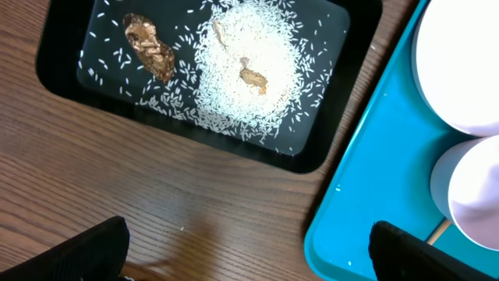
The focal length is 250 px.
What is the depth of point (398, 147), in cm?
28.9
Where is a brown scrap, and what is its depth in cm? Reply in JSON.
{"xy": [153, 51], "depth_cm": 22.9}
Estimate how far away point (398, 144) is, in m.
0.29
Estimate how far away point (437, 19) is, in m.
0.26
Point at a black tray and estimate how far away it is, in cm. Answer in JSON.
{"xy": [65, 36], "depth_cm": 22.3}
